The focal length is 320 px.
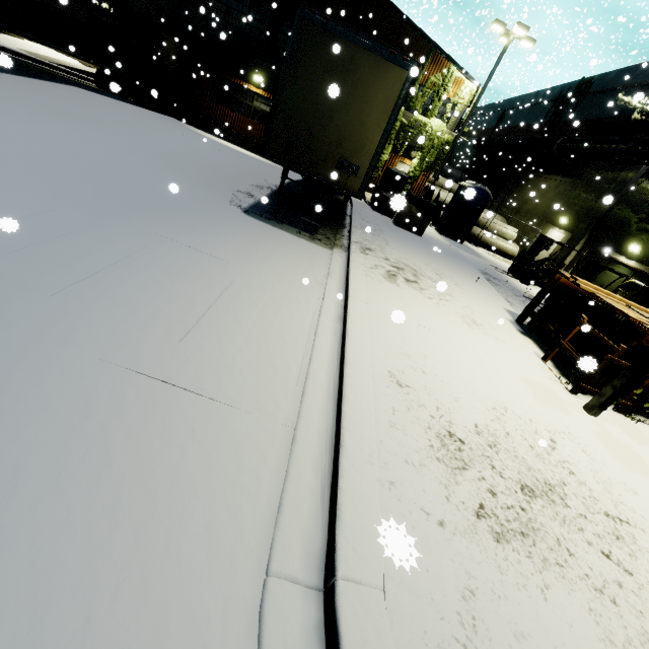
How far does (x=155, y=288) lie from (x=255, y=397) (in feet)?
6.95

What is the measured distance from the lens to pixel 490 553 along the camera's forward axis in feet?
8.66

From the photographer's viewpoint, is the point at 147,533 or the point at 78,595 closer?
the point at 78,595

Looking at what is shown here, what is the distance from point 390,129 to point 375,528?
763cm

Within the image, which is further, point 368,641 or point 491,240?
point 491,240

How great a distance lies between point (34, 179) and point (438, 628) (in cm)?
782

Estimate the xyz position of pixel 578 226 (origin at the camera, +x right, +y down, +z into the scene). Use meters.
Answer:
(13.34, -5.14, 17.05)

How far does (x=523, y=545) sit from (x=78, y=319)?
15.5ft

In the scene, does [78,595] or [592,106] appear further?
[592,106]

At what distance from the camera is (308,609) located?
2.04m

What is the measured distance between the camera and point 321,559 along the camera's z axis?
2.31m

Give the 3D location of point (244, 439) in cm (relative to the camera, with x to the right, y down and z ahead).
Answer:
(-72, 105, 295)

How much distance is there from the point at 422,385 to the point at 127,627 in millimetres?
3572

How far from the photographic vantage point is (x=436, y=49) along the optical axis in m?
18.1

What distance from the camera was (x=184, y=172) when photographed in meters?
9.11

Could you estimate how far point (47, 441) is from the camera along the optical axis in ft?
7.57

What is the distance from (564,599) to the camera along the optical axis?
8.38ft

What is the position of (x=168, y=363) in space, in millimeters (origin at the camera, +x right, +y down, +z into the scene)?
(-1595, 400, 3324)

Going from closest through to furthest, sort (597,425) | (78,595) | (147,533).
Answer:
(78,595)
(147,533)
(597,425)

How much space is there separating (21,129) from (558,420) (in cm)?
1189

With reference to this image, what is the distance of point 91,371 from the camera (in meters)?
2.90

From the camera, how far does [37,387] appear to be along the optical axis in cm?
259

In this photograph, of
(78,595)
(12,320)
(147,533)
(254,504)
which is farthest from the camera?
(12,320)
